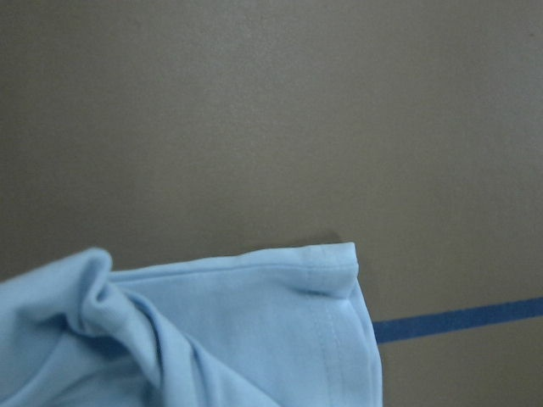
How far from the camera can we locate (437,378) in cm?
18.9

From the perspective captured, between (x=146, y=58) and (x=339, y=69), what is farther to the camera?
(x=339, y=69)

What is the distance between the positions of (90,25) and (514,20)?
0.245 metres

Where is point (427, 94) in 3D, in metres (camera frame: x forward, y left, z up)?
(0.212, -0.084, 0.058)

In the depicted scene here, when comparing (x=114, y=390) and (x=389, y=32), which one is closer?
(x=114, y=390)

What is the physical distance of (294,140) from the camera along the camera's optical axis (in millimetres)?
182

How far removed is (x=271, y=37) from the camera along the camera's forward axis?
186 millimetres

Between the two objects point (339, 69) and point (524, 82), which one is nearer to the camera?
point (339, 69)

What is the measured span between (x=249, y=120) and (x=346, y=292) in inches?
3.45

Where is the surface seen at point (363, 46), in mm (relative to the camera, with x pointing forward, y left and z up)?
(203, -47, 81)

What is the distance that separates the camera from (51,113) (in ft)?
0.490

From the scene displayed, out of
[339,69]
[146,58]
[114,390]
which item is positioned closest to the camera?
[114,390]

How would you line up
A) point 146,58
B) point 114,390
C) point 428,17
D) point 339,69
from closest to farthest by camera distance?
point 114,390
point 146,58
point 339,69
point 428,17

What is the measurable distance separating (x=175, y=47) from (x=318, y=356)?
0.145 metres

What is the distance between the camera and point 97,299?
13.5cm

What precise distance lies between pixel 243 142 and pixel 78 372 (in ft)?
0.355

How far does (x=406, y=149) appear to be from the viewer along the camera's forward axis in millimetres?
202

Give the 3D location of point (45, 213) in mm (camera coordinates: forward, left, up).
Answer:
(144, 83, -4)

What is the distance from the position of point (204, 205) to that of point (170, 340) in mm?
54

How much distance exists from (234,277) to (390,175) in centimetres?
9.5

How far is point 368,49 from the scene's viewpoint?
20.4 centimetres

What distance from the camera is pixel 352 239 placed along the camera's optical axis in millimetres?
184

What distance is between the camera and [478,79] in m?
0.227
